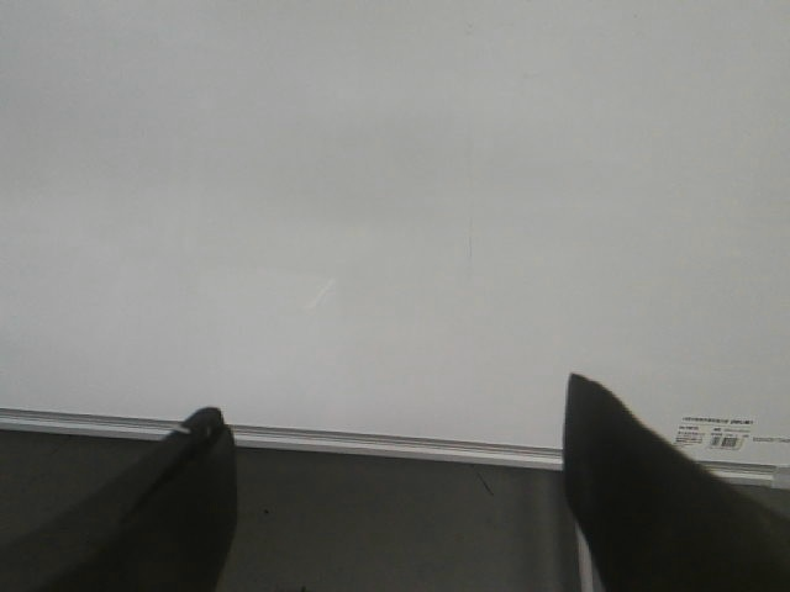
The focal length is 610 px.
Left/right direction to push the silver strip located at 369,439 to the small printed label located at 717,432: right.
The photo shows the small printed label located at 717,432, relative to the faint thin near-vertical hairline located at 470,243, on the right.
Measured against the small printed label located at 717,432, the board located at 369,147 falls to the left in the image.
Looking at the image, the silver strip located at 369,439 is positioned relative to the faint thin near-vertical hairline located at 470,243 in this vertical direction: down.
